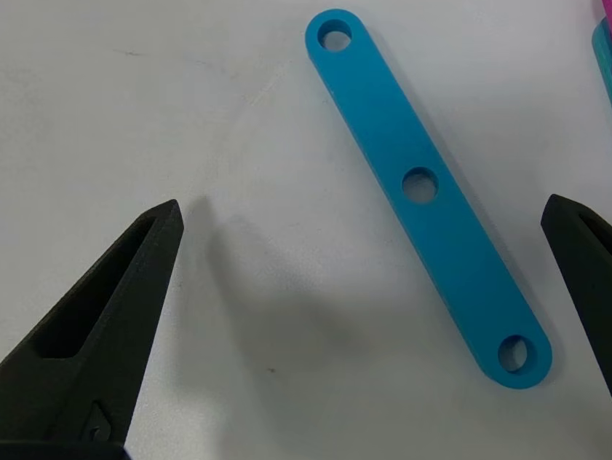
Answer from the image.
To centre the spare blue three-hole bar in a zoomed-in view, which direction should the view window pan, right or left? Right
Which edge of the photo, left or right, is the spare blue three-hole bar nearer to? Right
